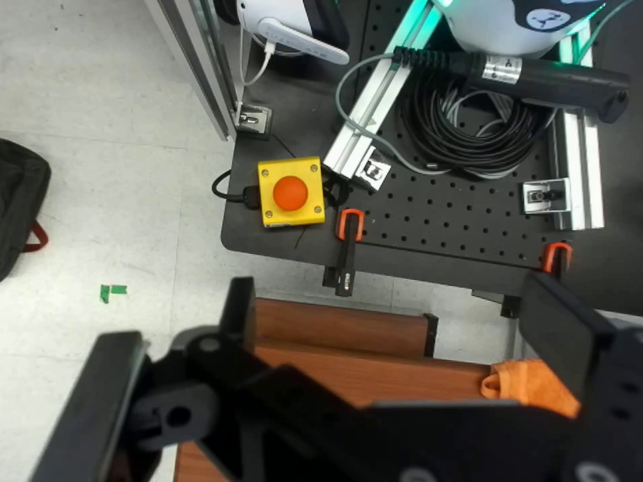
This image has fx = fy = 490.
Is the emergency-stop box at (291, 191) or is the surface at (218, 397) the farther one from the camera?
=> the emergency-stop box at (291, 191)
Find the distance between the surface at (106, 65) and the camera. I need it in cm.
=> about 132.5 cm
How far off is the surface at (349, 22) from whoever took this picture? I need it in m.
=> about 0.614 m
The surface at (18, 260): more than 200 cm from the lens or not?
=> no
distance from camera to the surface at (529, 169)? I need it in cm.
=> about 63.3 cm
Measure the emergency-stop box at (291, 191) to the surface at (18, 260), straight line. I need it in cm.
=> about 114.2 cm
